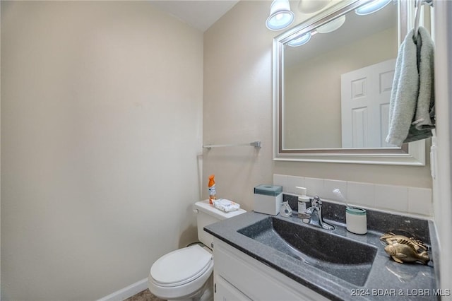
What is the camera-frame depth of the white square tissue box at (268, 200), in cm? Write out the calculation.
Opposite edges: (268, 184), (268, 214)
Real size across the line of sight ≈ 18.2 cm
Apparent size = 214 − 184 = 30 px
Focal length ≈ 180 px
Depth = focal length × real size ÷ apparent size = 180 × 18.2 ÷ 30 = 109.2 cm
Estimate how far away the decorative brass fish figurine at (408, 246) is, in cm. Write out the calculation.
Opposite edges: (380, 240), (428, 250)
Real size across the line of sight ≈ 16.6 cm
Apparent size = √((428 − 380)² + (250 − 240)²) = 49 px
Depth = focal length × real size ÷ apparent size = 180 × 16.6 ÷ 49 = 61.0 cm
